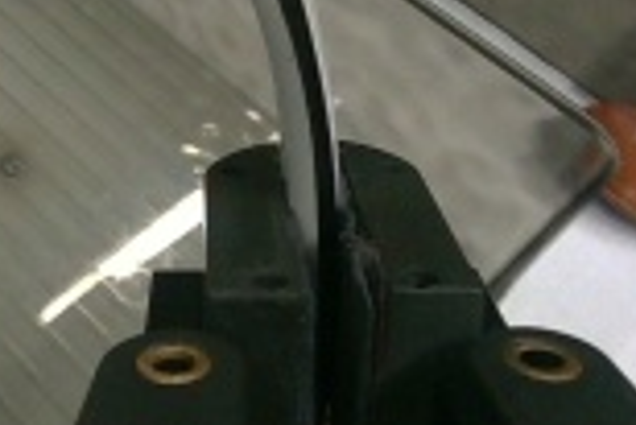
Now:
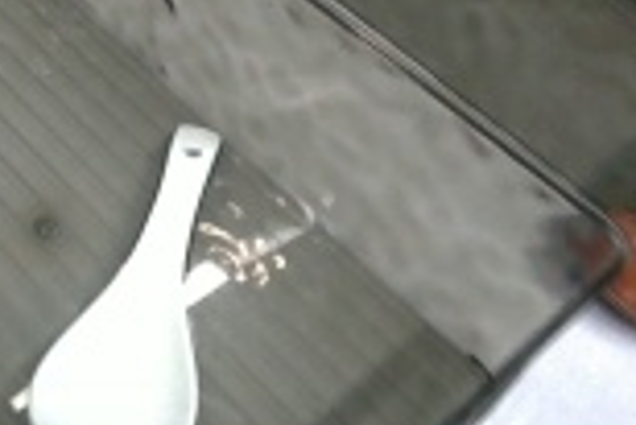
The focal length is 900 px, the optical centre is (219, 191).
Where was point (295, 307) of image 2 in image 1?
hidden
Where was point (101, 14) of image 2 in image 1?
out of view
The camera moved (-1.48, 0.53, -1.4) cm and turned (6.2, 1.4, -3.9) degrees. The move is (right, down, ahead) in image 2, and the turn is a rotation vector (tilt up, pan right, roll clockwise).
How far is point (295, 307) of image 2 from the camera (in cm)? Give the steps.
In image 1: hidden, so can't triangulate
Depth ≈ 27.7 cm
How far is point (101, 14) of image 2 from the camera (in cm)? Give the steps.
In image 1: out of view, so can't triangulate
Depth ≈ 33.9 cm
